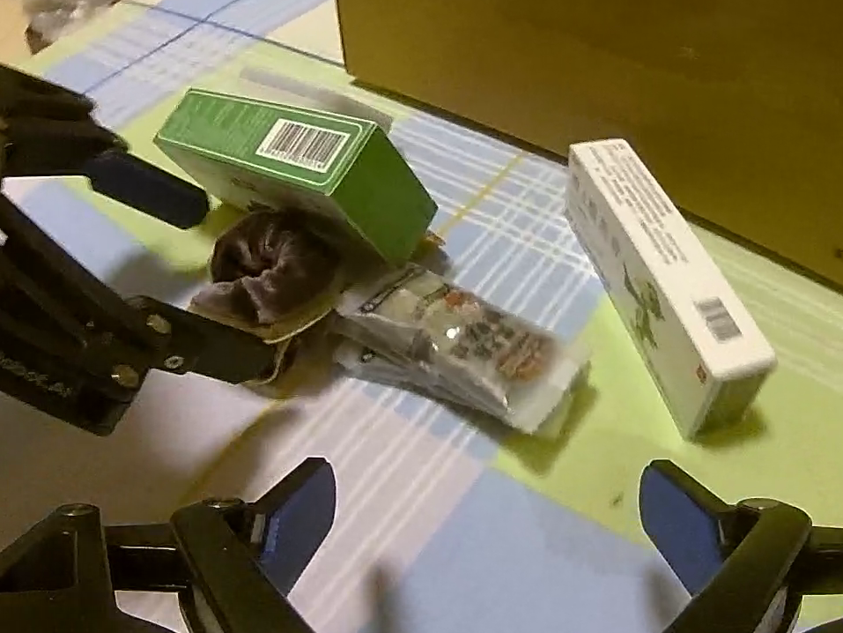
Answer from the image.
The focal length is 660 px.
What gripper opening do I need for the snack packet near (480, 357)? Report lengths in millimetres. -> ~36 mm.
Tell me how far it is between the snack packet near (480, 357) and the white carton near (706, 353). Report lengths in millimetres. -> ~72 mm.
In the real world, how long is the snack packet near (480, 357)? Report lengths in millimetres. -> ~82 mm.
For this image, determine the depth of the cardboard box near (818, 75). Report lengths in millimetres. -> ~209 mm.
